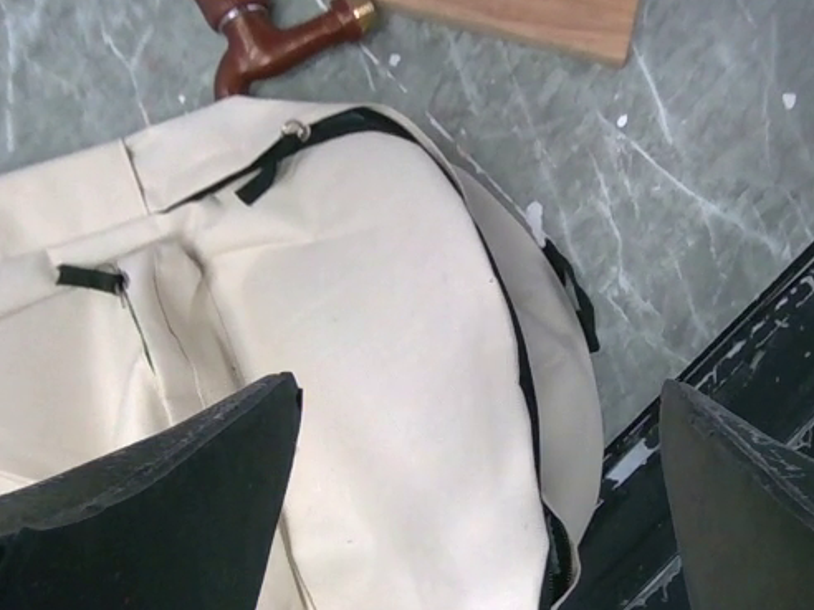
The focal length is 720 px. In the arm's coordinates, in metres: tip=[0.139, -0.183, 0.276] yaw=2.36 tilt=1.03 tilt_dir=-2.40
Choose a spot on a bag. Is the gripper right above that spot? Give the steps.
Bag: at (354, 339)
Going straight down, the gripper lands at: (463, 402)
Offset right in the image ≈ -0.052 m
Offset up in the image ≈ 0.031 m
Image right, in the arm's axes = (cos(yaw), sin(yaw)) = (cos(2.36), sin(2.36)) = (-0.710, 0.704)
Image up, in the arm's axes = (-sin(yaw), cos(yaw)) = (-0.704, -0.710)
Move = offset right × image right + offset up × image up = -0.052 × (-0.710, 0.704) + 0.031 × (-0.704, -0.710) = (0.015, -0.059) m
New position = tip + move = (0.139, -0.183) + (0.015, -0.059) = (0.154, -0.242) m
Length of the move = √(0.015² + (-0.059)²) = 0.061 m
Lined up (within 0.02 m)? 0.061 ≥ 0.02, so no
